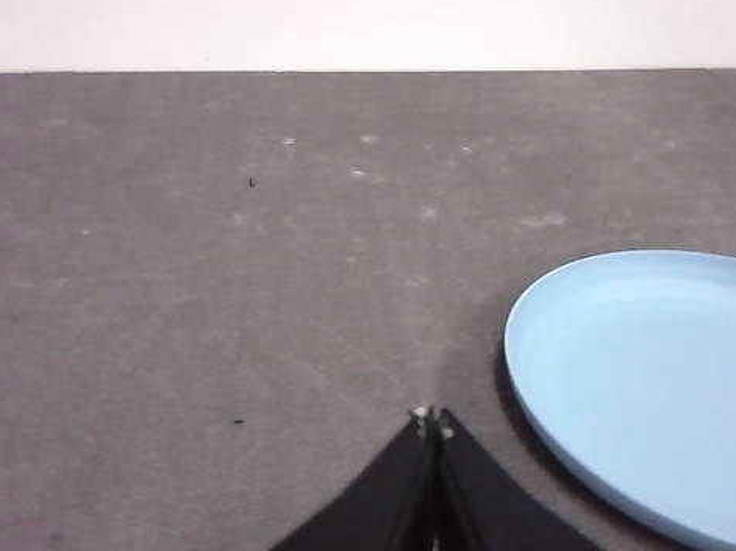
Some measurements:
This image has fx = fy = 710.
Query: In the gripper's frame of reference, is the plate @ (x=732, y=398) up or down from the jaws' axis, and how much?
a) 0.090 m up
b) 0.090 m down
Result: b
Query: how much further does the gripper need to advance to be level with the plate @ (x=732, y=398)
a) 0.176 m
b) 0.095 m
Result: a
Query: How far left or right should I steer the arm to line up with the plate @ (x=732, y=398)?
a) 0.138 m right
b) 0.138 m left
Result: a
